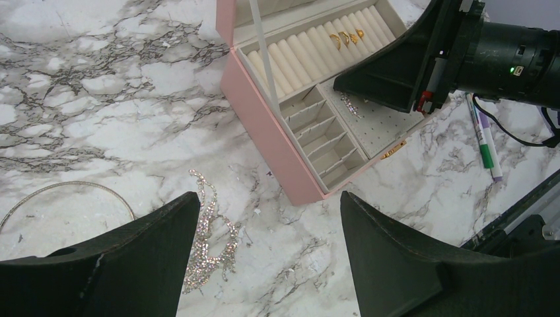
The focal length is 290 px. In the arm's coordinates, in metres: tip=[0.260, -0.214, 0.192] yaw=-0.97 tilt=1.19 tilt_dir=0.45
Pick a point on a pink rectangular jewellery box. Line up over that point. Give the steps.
Pink rectangular jewellery box: at (362, 140)
Going straight down, the gripper lands at: (219, 224)
Error right in the picture: about 0.133 m
Error up in the picture: about 0.083 m
Picture right, in the arm's axes = (cos(yaw), sin(yaw)) = (cos(-0.97), sin(-0.97)) = (0.565, -0.825)
Picture up, in the arm's axes = (-sin(yaw), cos(yaw)) = (0.825, 0.565)
Move = error right * picture right + error up * picture up = 0.133 * (0.565, -0.825) + 0.083 * (0.825, 0.565) = (0.144, -0.063) m
New position = tip + move = (0.260, -0.214) + (0.144, -0.063) = (0.404, -0.277) m
Distance to move = sqrt(0.144^2 + (-0.063)^2) = 0.157 m
Lined up already (within 0.02 m)? 0.157 >= 0.02, so no
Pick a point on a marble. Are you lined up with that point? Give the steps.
Marble: at (119, 119)
Going straight down, the gripper lands at: (219, 224)
Error right in the picture: about -0.110 m
Error up in the picture: about 0.106 m
Picture right, in the arm's axes = (cos(yaw), sin(yaw)) = (cos(-0.97), sin(-0.97)) = (0.565, -0.825)
Picture up, in the arm's axes = (-sin(yaw), cos(yaw)) = (0.825, 0.565)
Move = error right * picture right + error up * picture up = -0.110 * (0.565, -0.825) + 0.106 * (0.825, 0.565) = (0.025, 0.151) m
New position = tip + move = (0.260, -0.214) + (0.025, 0.151) = (0.285, -0.063) m
Distance to move = sqrt(0.025^2 + 0.151^2) = 0.153 m
Lined up (within 0.02 m)? 0.153 >= 0.02, so no
